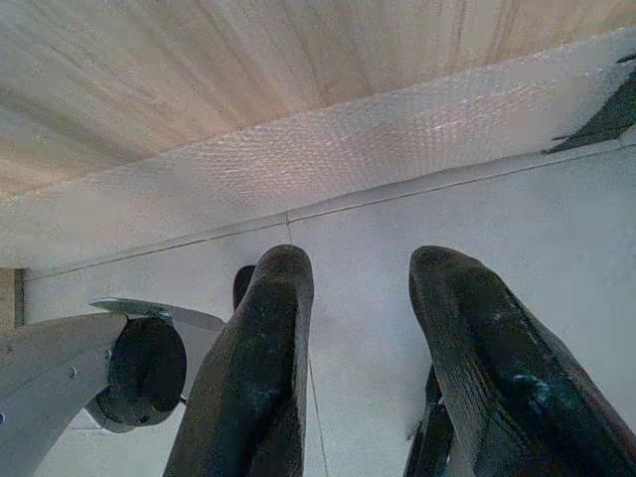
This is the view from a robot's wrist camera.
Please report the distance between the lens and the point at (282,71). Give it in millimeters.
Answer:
The depth is 326 mm.
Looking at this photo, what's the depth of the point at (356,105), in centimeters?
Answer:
Looks like 38.6 cm.
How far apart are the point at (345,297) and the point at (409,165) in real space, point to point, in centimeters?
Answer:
My estimate is 23.2 cm.
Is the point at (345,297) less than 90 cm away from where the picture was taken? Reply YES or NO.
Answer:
YES
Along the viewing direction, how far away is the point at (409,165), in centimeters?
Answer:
The camera is 53.8 cm from the point at (409,165).
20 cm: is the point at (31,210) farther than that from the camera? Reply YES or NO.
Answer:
YES
